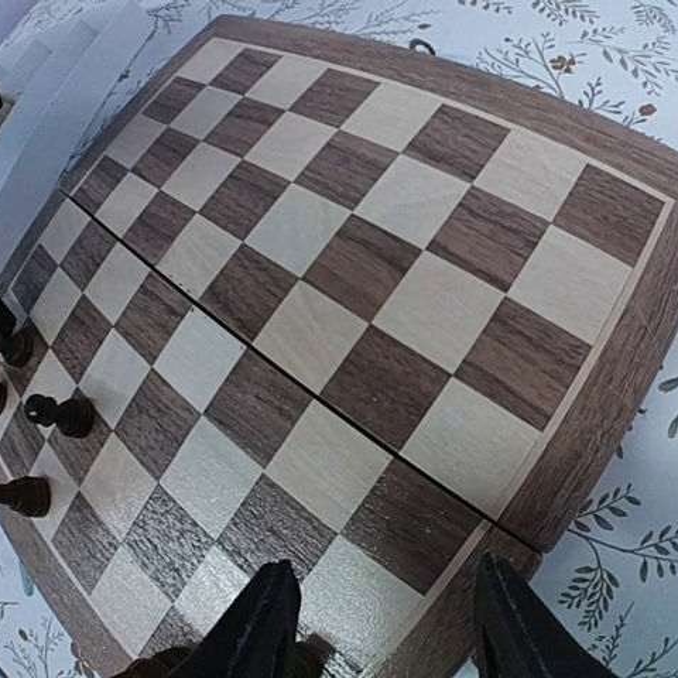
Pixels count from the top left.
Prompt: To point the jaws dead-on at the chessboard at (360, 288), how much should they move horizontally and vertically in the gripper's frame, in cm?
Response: Go 1 cm left and 4 cm up.

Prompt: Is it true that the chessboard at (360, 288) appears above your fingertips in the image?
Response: Yes.

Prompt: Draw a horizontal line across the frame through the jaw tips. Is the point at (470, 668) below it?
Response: Yes.

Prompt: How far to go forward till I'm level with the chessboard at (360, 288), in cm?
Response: 8 cm along the approach axis.

